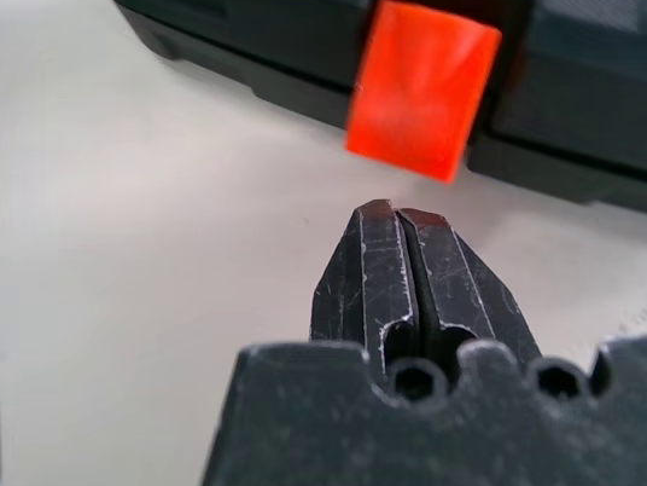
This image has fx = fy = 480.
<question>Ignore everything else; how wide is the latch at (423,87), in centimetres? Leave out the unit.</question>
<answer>2.9</answer>
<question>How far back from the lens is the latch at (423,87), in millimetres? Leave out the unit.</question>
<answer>109</answer>
